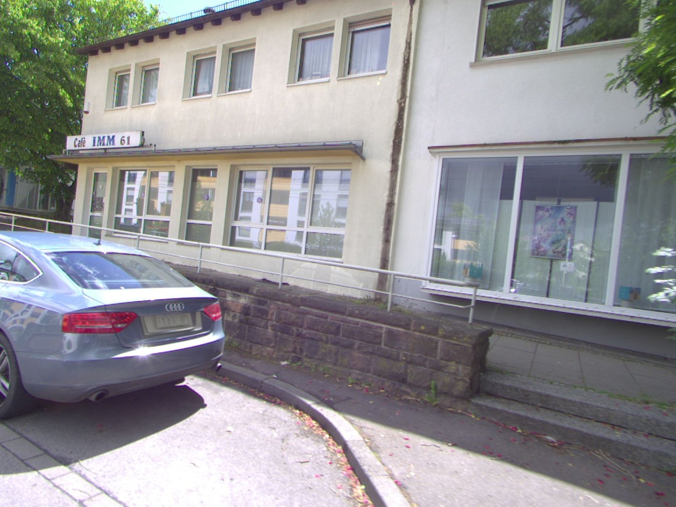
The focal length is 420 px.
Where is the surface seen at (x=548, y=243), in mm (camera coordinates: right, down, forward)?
(3439, -144, 7077)

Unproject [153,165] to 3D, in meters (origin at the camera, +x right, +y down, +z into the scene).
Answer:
(-5.20, -2.38, 11.52)

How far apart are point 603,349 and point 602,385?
2313mm

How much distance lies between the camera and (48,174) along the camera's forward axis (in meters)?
16.2

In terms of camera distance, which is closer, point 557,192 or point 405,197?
point 405,197

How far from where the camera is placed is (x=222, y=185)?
10291mm

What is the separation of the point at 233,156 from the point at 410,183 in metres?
4.20

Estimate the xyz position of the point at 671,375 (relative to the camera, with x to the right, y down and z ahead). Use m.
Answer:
(4.14, 1.47, 5.42)

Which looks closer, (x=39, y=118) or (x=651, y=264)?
(x=651, y=264)

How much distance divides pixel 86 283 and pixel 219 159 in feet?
23.8

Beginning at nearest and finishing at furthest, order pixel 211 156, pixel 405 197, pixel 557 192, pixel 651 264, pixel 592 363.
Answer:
pixel 592 363
pixel 651 264
pixel 405 197
pixel 211 156
pixel 557 192

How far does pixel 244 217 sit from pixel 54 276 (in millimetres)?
7138

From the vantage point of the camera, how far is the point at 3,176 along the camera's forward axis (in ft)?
82.2

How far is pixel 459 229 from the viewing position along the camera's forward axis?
7787 mm

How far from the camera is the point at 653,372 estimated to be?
542cm

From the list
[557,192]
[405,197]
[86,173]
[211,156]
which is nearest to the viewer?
[405,197]

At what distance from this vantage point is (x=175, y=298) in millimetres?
3506

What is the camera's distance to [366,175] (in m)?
8.53

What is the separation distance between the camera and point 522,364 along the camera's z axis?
16.7ft

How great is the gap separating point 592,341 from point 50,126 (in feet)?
61.1

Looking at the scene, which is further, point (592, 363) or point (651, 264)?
point (651, 264)

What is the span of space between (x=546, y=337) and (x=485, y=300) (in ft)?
3.58

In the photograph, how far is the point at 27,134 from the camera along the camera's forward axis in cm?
1738
